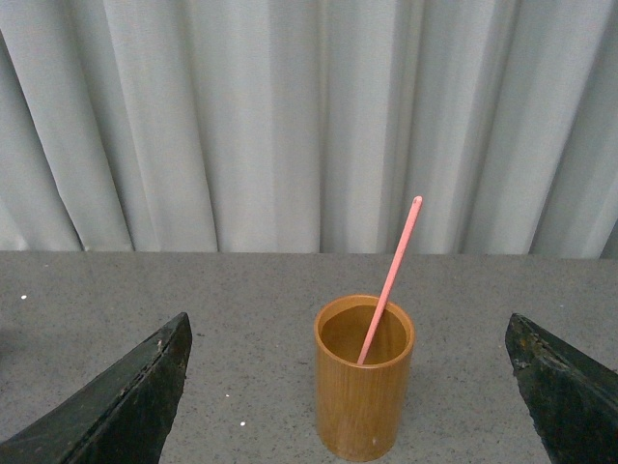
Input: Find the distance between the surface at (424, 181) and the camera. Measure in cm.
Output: 61.6 cm.
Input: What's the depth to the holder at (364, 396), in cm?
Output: 29.4 cm.
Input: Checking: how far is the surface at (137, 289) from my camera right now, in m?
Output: 0.559 m.
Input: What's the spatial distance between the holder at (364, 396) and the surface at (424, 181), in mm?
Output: 411 mm.
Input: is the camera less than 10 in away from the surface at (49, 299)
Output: No.
